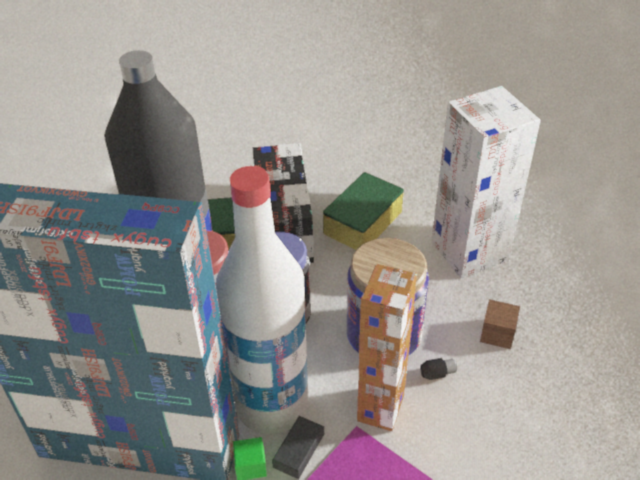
Along the viewing direction, how far away is the bottle at (262, 313)? No need to be exact. Tell me briefly.

Roughly 0.65 m.

For this image, determine the depth of the cube at (500, 324). No need to be exact. Tell me briefly.

Roughly 0.83 m from the viewpoint.

how much farther is the spot at (445, 234) compared to the spot at (102, 440)
No need to be exact. Tell me briefly.

The spot at (445, 234) sits 0.20 m further back.

Taking depth into account, what's the distance between the block at (298, 447) and the box at (384, 345)? No need to be exact. Tell me briefly.

Close to 0.15 m.

Is it the spot at (629, 390) or the spot at (336, 97) that's closer to the camera? Tell me briefly.

Should be the spot at (629, 390).

what's the real distance the spot at (336, 97) to the cube at (500, 324)
No need to be exact. Tell me briefly.

I get 0.51 m.

Based on this photo, what's the distance between the spot at (445, 234) and the bottle at (262, 313)? No need to be exact. Tell me briefly.

My estimate is 0.35 m.

